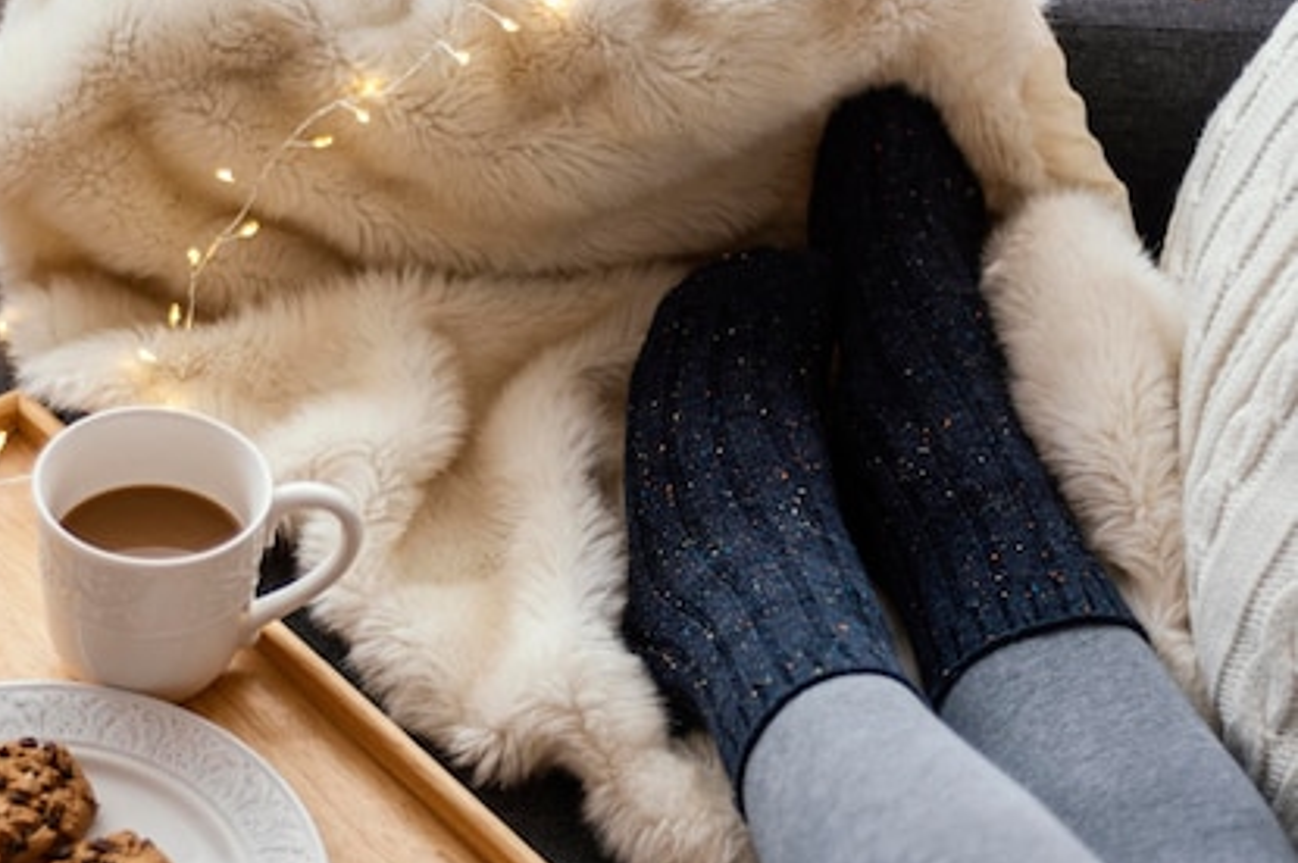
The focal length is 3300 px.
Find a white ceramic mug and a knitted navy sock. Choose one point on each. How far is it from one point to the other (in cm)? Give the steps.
White ceramic mug: at (170, 580), depth ≈ 117.1 cm
Knitted navy sock: at (936, 404), depth ≈ 139.3 cm
Difference in the image plane ≈ 31.0 cm
Depth difference = 139.3 - 117.1 = 22.2 cm
Straight-line distance = √(difference in the image plane² + depth difference²) = √(31.0² + 22.2²) = 38.1 cm
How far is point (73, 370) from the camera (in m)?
1.379
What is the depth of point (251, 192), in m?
1.400
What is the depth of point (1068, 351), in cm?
137.9
